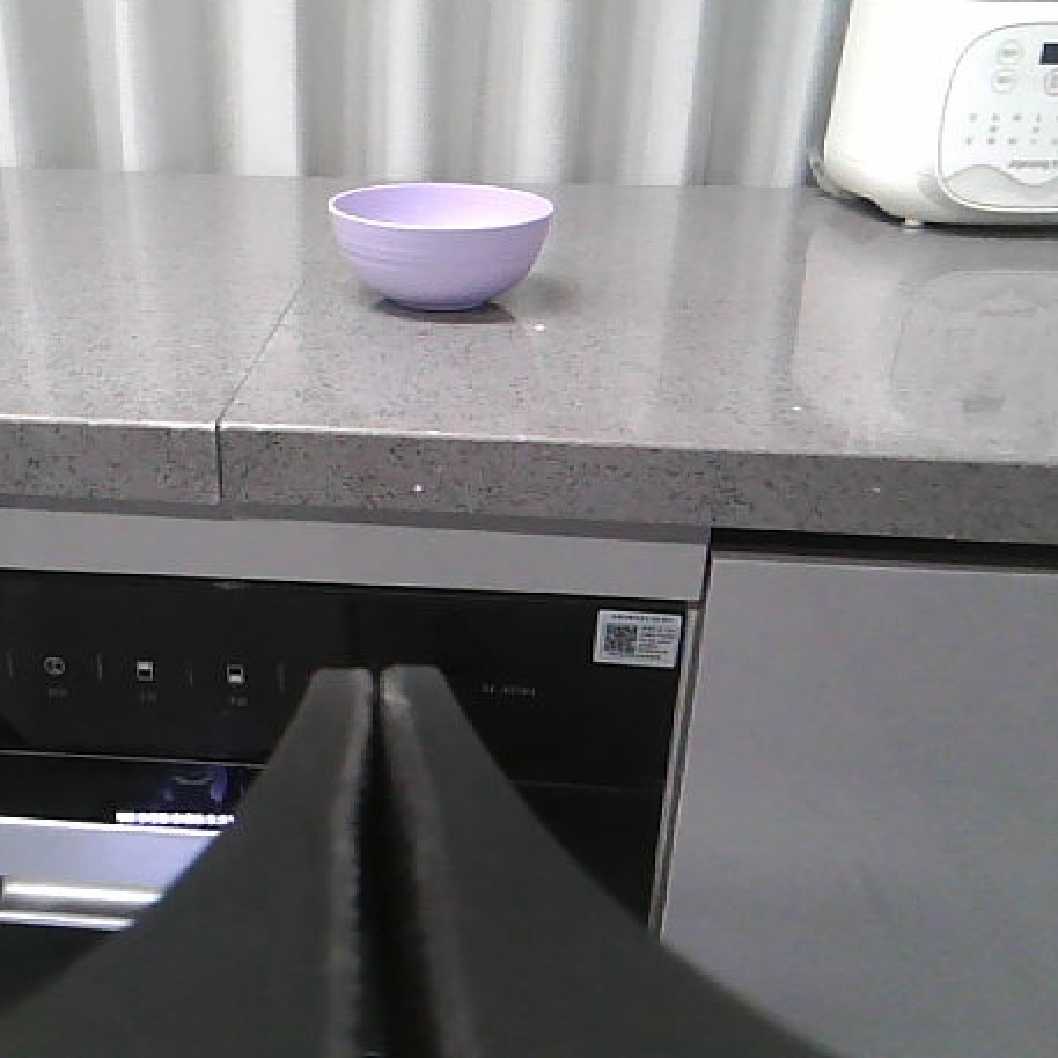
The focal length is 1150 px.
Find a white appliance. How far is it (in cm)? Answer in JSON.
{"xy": [978, 75], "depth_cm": 81.8}
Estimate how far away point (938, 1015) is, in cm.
63.6
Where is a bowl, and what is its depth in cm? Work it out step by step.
Pixel: (438, 246)
Edges: (339, 246), (540, 246)
Size in pixels = 540 - 339 = 201 px
True size: about 11.6 cm
Distance from the camera = focal length * true size / size in pixels = 1150 * 11.6 / 201 = 66.4 cm
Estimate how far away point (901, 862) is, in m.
0.594
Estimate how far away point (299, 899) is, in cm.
7.5
